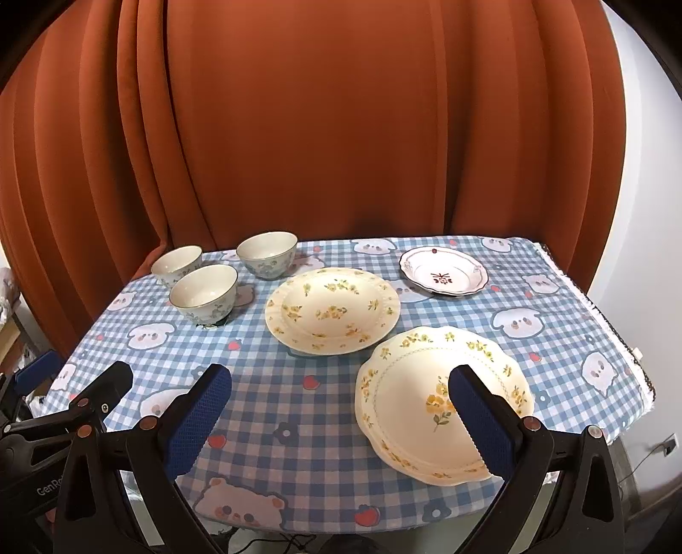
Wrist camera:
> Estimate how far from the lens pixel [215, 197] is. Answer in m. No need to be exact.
~0.57 metres
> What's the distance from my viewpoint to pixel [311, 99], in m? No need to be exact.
~0.43 metres
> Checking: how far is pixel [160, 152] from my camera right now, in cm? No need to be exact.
~45 centimetres
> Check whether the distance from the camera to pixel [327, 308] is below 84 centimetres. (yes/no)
Yes
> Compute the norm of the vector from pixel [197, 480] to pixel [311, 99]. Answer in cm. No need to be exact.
~66 centimetres
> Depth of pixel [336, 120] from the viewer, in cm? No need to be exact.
~47 centimetres
